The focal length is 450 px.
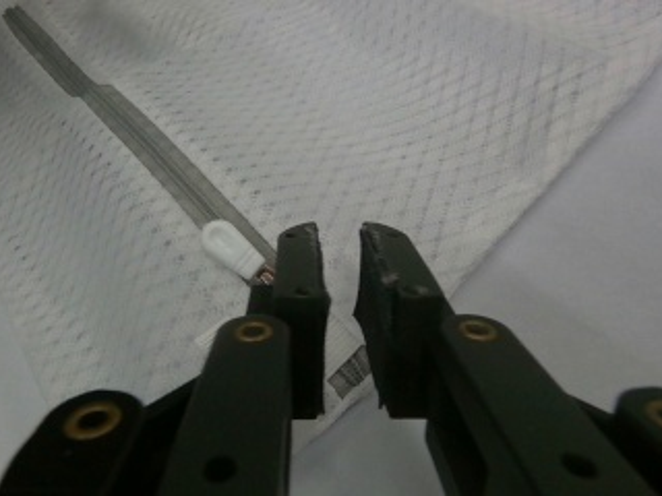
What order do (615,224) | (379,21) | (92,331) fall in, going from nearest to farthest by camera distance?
(615,224) → (92,331) → (379,21)

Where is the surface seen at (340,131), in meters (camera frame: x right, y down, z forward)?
(0.003, -0.044, 0.170)

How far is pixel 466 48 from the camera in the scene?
17.4cm

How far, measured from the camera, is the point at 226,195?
0.163m

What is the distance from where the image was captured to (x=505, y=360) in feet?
0.213

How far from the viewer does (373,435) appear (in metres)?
0.120

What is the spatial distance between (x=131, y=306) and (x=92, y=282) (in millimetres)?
25

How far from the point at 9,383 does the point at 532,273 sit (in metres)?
0.176

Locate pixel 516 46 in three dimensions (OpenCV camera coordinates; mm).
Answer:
(69, -75, 169)

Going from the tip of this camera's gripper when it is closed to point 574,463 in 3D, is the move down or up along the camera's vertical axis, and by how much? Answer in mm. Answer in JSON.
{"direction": "down", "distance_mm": 17}

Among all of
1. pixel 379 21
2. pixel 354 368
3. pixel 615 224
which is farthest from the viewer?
pixel 379 21

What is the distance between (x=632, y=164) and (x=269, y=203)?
0.115 meters

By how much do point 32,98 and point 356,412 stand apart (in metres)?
0.219

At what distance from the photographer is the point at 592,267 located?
0.128 m

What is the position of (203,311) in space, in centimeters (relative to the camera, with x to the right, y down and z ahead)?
(-3.9, 1.9, 13.6)

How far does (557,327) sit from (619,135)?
0.068 m

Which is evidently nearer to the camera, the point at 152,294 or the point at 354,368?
the point at 354,368

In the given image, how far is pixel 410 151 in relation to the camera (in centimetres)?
15.8

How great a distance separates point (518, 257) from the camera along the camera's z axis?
5.27 inches

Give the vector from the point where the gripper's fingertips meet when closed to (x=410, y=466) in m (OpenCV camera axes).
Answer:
(0.016, 0.049, 0.003)

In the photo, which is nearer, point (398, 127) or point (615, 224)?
point (615, 224)

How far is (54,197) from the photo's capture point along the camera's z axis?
0.610ft

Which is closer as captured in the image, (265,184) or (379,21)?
(265,184)

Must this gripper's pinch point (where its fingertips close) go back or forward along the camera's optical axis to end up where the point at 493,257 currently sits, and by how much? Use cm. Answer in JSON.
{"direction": "forward", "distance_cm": 2.3}

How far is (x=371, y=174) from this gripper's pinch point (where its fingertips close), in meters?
0.055

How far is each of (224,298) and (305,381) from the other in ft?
0.217

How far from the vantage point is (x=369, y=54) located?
0.184m
